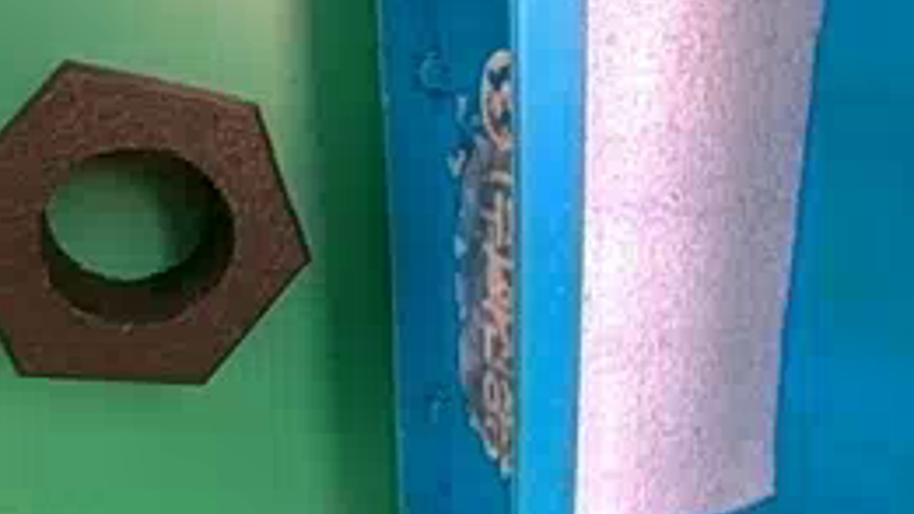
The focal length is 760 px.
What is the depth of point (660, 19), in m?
0.304
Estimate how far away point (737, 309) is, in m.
0.369
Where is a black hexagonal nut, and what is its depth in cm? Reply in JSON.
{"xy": [92, 326], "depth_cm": 21.0}
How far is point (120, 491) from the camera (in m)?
0.273
